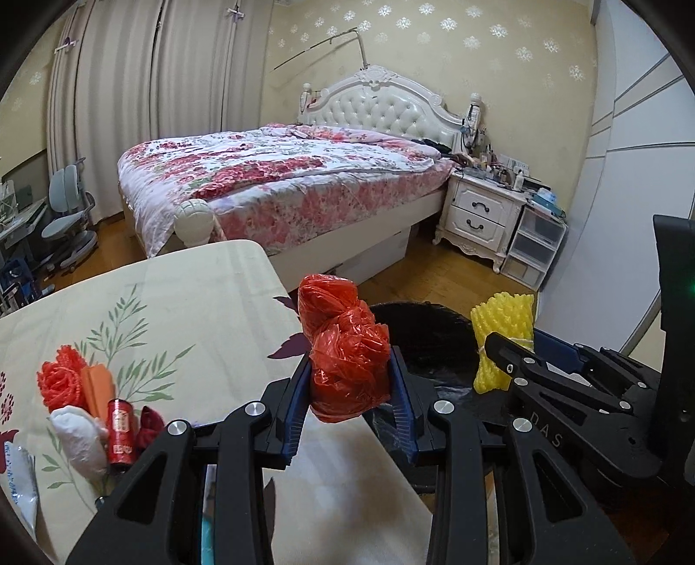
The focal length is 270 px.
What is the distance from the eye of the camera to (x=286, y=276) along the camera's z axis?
84.2cm

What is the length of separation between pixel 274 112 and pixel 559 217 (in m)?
3.19

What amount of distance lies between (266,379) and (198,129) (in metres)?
3.03

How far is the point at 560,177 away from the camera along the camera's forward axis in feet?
4.52

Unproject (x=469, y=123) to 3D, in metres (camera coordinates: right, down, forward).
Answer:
(0.901, -1.262, 1.555)

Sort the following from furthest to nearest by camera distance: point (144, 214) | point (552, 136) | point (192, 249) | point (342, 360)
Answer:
point (552, 136) → point (144, 214) → point (192, 249) → point (342, 360)

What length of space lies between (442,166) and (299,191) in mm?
1166

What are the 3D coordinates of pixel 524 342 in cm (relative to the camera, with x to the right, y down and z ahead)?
(12.0, 3.5, 15.1)

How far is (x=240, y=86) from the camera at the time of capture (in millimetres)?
2162

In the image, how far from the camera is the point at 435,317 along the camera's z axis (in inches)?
15.48

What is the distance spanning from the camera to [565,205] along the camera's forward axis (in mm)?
1437

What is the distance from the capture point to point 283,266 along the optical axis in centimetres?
81.3

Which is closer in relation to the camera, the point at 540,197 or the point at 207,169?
the point at 207,169

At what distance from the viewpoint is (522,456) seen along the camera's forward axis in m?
0.05

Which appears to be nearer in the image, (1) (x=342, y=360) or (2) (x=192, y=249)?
(1) (x=342, y=360)

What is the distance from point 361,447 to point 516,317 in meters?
0.14

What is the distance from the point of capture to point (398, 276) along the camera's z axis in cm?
148.4

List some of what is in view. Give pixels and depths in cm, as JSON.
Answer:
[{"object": "knotted red plastic bag", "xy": [345, 352], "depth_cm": 10.2}, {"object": "table", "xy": [182, 296], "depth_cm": 25.3}]
